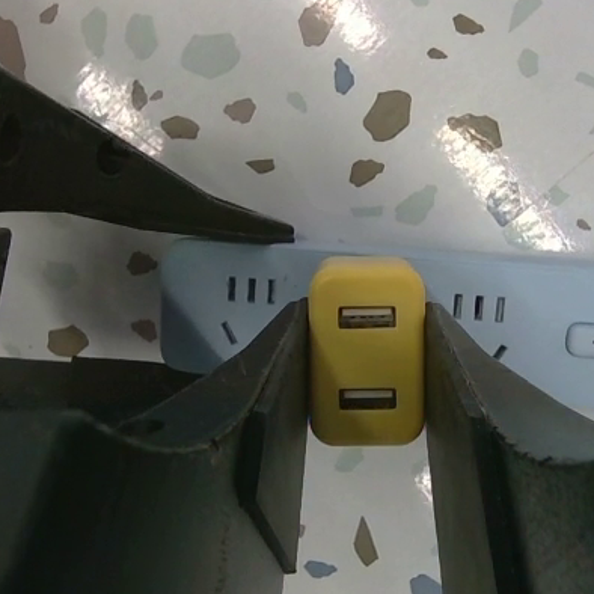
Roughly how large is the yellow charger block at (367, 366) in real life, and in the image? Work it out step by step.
Real size: about 4.1 cm
Endpoints: (367, 258), (367, 443)
Size in the image = 443 - 258 = 185 px
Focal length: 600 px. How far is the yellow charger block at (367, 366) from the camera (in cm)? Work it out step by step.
Distance = focal length * real size / size in the image = 600 * 4.1 / 185 = 13.3 cm
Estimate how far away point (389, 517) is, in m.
0.215
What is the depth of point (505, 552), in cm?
6.4
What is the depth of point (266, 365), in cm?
10.2
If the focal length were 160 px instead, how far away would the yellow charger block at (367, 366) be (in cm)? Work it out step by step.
Distance = focal length * real size / size in the image = 160 * 4.1 / 185 = 3.5 cm
